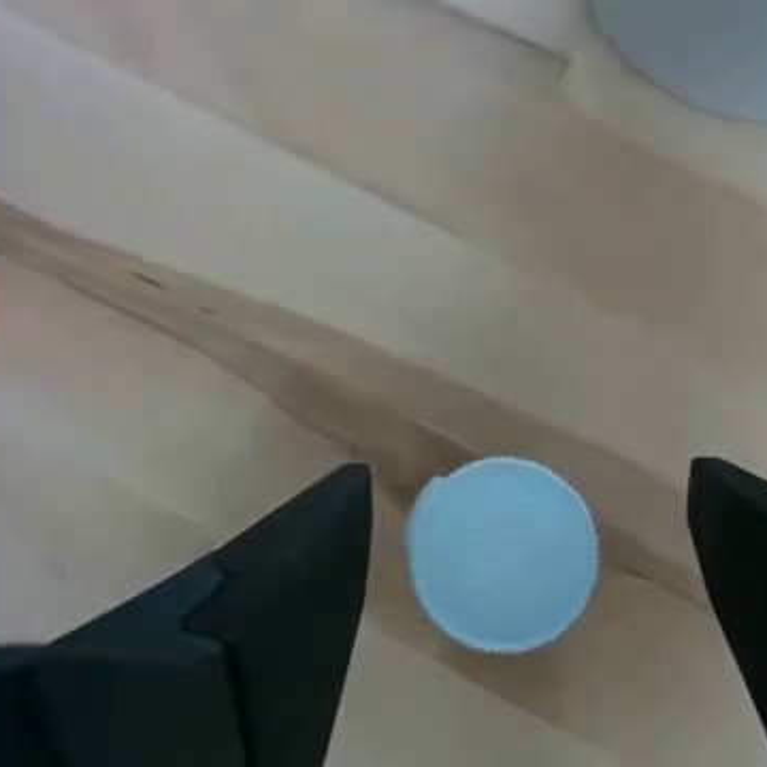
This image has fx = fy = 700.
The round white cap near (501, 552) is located 2.0 cm from the end effector's fingertips.
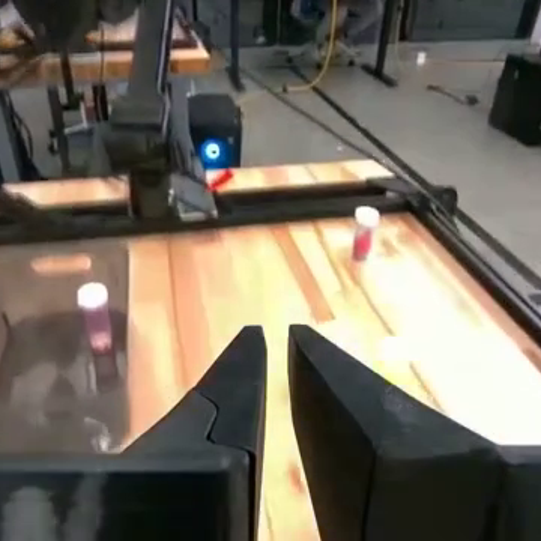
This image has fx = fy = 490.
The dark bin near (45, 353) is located 41.7 cm from the end effector's fingertips.
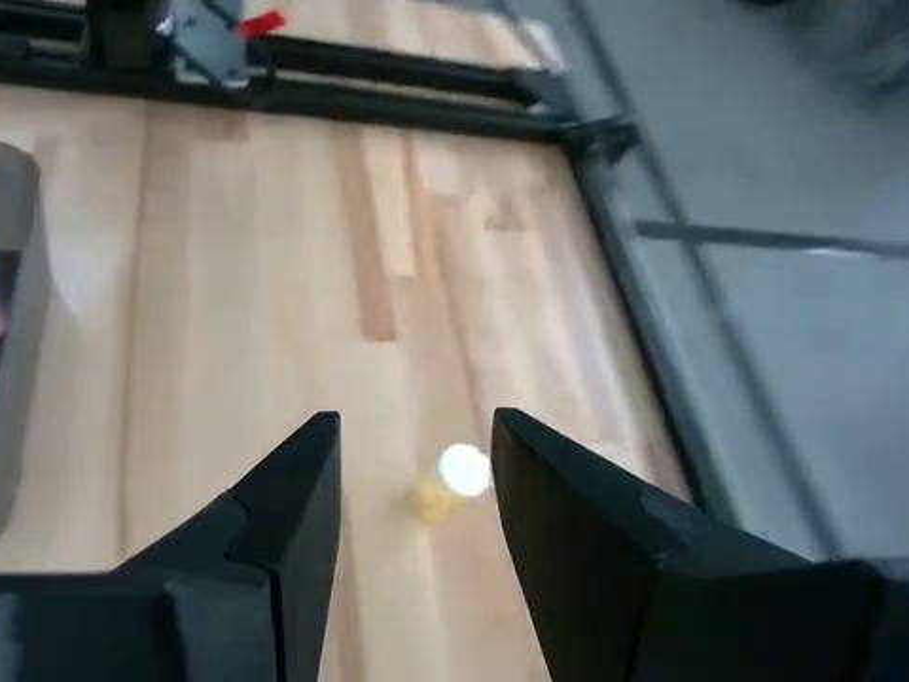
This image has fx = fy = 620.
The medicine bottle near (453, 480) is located 20.1 cm from the end effector's fingertips.
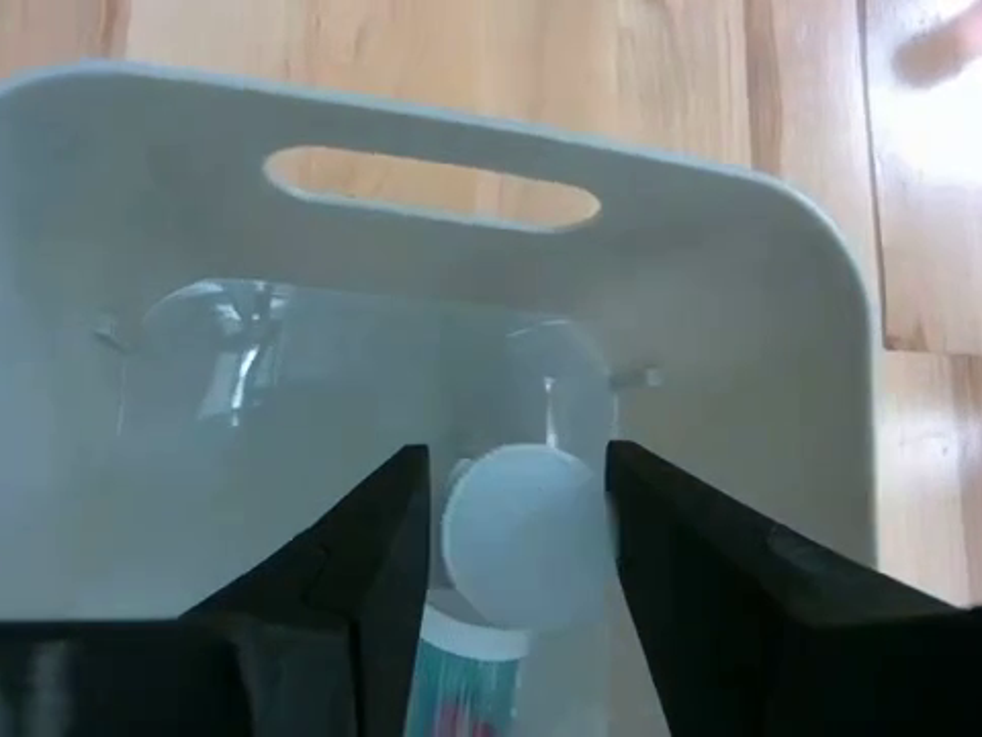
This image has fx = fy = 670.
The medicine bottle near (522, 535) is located 1.3 cm from the end effector's fingertips.
